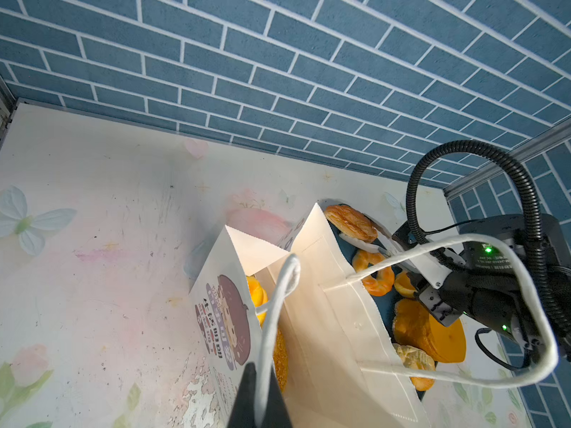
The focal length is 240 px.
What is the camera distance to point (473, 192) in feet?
2.803

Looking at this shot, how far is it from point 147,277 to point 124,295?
0.042m

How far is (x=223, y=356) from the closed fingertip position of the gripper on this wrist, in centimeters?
15.0

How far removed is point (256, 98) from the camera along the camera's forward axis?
49.3 centimetres

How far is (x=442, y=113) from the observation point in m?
0.608

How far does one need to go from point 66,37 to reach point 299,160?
0.496 m

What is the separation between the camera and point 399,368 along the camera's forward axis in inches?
7.47

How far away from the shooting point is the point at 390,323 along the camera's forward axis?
20.77 inches

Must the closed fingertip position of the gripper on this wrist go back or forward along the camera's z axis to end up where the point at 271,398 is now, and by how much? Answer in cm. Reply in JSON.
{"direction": "back", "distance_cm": 2.0}

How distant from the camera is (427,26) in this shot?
0.441m

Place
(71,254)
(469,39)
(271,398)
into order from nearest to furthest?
(271,398), (71,254), (469,39)

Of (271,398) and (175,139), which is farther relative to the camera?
(175,139)

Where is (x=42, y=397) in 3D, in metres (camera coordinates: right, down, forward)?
(-0.318, 0.223, 0.262)

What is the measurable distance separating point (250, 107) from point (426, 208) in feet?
2.033

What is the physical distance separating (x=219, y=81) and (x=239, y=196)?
21.1cm

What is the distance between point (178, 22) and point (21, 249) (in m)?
0.404

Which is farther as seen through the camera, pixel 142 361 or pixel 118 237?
pixel 118 237

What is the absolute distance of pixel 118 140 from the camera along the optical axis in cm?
46.0

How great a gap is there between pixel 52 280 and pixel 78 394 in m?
0.157

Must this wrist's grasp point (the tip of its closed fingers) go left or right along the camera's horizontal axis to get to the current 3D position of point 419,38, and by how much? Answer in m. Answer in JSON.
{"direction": "right", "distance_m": 0.230}

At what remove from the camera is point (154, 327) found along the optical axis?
349mm

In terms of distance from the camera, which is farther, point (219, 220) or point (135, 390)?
point (219, 220)

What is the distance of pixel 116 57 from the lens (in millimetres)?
398

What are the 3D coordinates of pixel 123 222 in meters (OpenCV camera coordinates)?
(-0.289, 0.015, 0.396)

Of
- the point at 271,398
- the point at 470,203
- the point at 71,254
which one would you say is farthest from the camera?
the point at 470,203

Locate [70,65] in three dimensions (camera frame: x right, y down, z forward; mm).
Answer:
(-376, -243, 397)

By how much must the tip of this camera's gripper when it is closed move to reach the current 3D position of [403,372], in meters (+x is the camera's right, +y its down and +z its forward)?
(0.101, 0.056, 0.098)
